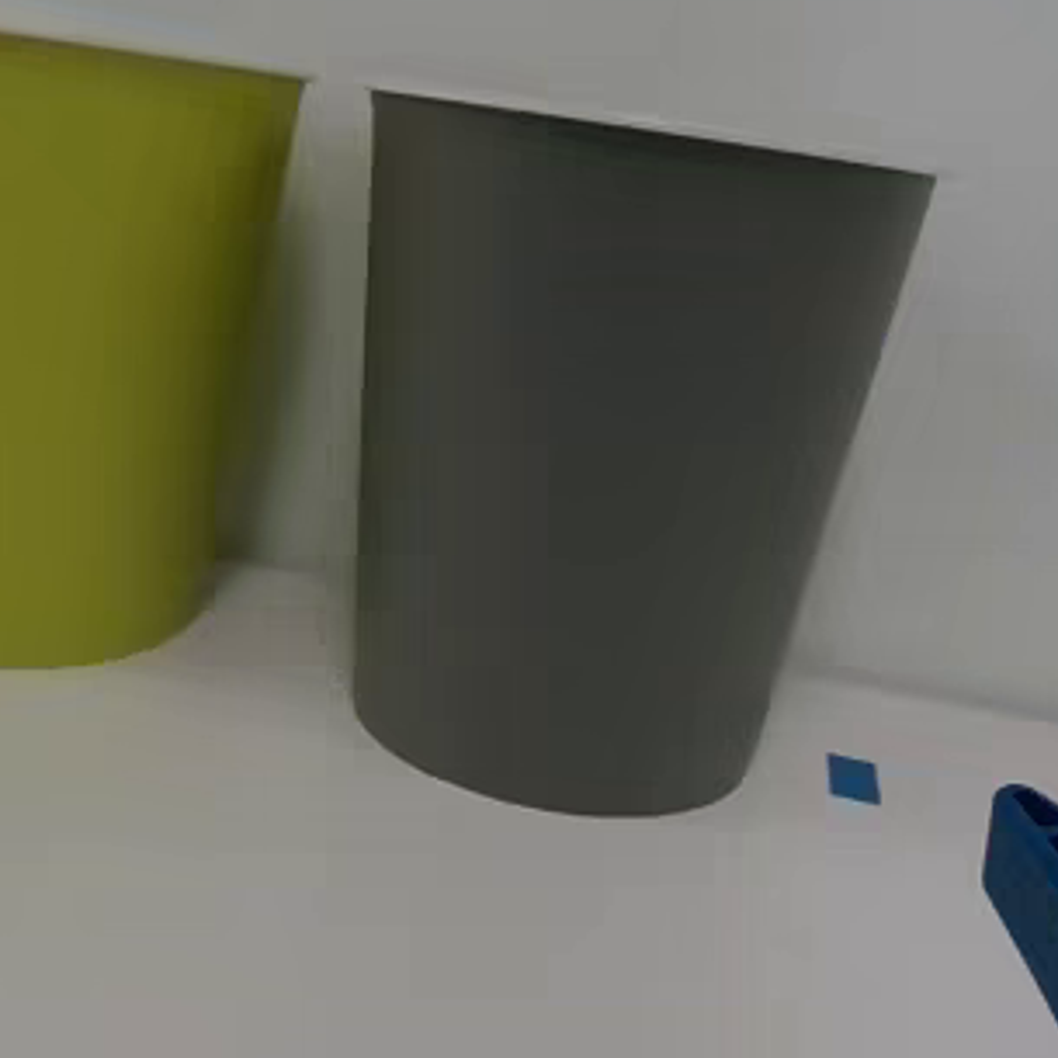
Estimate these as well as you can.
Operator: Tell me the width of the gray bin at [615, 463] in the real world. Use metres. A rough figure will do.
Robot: roughly 0.16m
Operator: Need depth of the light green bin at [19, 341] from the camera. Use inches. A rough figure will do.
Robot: roughly 18in
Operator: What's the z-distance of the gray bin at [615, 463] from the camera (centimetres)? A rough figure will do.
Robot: roughly 42cm
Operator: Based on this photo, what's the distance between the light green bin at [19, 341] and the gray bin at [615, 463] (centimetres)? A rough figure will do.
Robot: roughly 21cm
